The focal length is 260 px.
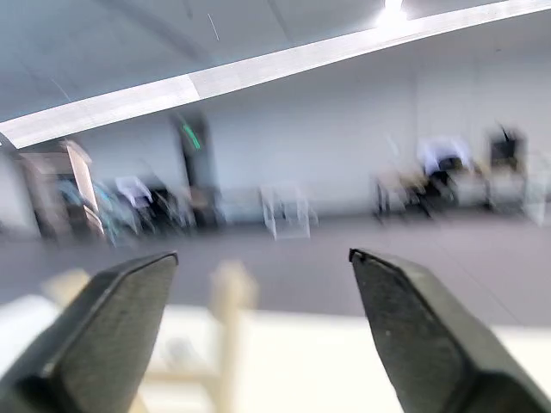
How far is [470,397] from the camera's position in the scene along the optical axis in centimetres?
5.1

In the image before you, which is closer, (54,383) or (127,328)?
(54,383)

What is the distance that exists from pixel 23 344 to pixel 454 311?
75.8 cm

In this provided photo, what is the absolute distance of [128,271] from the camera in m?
0.07

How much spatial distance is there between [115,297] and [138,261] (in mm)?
17

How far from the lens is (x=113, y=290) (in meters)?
0.06

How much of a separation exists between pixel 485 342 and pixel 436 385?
14 millimetres

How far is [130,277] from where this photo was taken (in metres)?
0.07

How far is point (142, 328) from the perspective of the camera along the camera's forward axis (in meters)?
0.07

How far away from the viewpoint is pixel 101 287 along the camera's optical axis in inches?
2.53

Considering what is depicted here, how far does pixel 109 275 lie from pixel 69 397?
0.093ft

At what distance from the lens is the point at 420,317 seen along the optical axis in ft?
0.20

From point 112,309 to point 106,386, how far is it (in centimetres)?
1.7

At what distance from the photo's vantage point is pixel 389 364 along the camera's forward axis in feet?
0.24

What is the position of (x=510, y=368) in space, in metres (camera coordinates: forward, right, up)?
(0.048, 0.044, -0.027)

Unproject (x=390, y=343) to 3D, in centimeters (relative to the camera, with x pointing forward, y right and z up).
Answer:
(7.3, 3.3, -3.3)

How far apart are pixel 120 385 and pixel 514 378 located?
0.08 m

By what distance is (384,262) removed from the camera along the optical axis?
7.8cm

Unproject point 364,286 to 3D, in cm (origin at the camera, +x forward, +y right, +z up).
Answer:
(9.0, 3.1, -2.1)

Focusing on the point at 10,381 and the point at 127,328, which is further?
the point at 127,328
